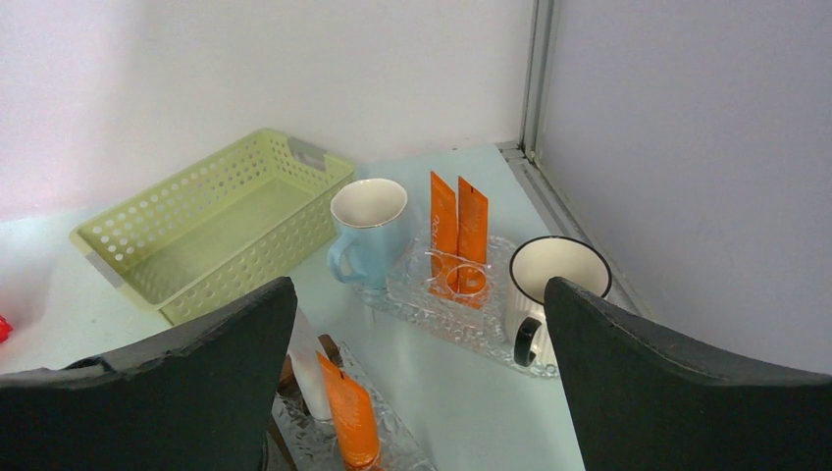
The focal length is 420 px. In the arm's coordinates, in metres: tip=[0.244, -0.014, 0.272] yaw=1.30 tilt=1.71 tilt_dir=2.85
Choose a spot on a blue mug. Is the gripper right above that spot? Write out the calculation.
Blue mug: at (368, 205)
Where the gripper would land: below the image
Gap right in the image ~ -0.074 m
Gap up in the image ~ 0.275 m
Image right, in the arm's axes = (cos(yaw), sin(yaw)) = (cos(1.30), sin(1.30)) = (0.267, 0.964)
Image up, in the arm's axes = (-sin(yaw), cos(yaw)) = (-0.964, 0.267)
Move = gap right * image right + gap up * image up = -0.074 * (0.267, 0.964) + 0.275 * (-0.964, 0.267) = (-0.285, 0.002) m
Target = tip + move = (0.244, -0.014) + (-0.285, 0.002) = (-0.041, -0.012) m
Length of the move = sqrt((-0.285)**2 + 0.002**2) = 0.285 m
Lined up (within 0.02 m)? 0.285 >= 0.02, so no
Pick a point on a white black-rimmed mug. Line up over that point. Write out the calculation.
White black-rimmed mug: at (552, 255)
Where the gripper would land: below the image
Gap right in the image ~ 0.112 m
Gap up in the image ~ 0.188 m
Image right, in the arm's axes = (cos(yaw), sin(yaw)) = (cos(1.30), sin(1.30)) = (0.267, 0.964)
Image up, in the arm's axes = (-sin(yaw), cos(yaw)) = (-0.964, 0.267)
Move = gap right * image right + gap up * image up = 0.112 * (0.267, 0.964) + 0.188 * (-0.964, 0.267) = (-0.151, 0.158) m
Target = tip + move = (0.244, -0.014) + (-0.151, 0.158) = (0.093, 0.144) m
Length of the move = sqrt((-0.151)**2 + 0.158**2) = 0.219 m
Lined up already (within 0.02 m)? 0.219 >= 0.02, so no
